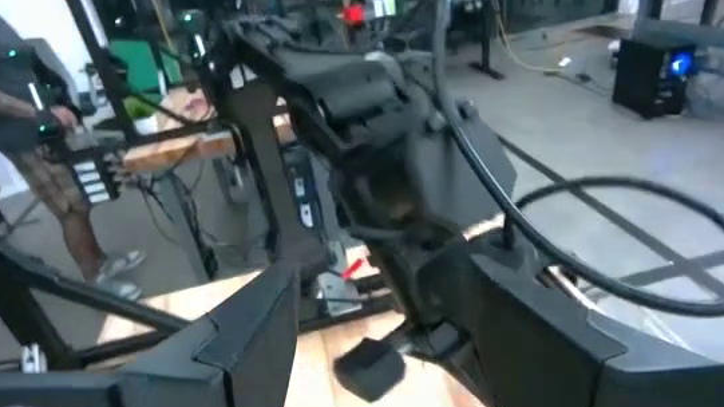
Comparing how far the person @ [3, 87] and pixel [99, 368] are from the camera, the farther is the person @ [3, 87].
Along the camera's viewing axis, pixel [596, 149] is 288 cm out.
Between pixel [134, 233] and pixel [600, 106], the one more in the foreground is pixel [134, 233].
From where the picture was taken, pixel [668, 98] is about 309 cm away.
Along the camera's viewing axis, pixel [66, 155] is 155 cm out.
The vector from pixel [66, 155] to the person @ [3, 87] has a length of 42 cm.
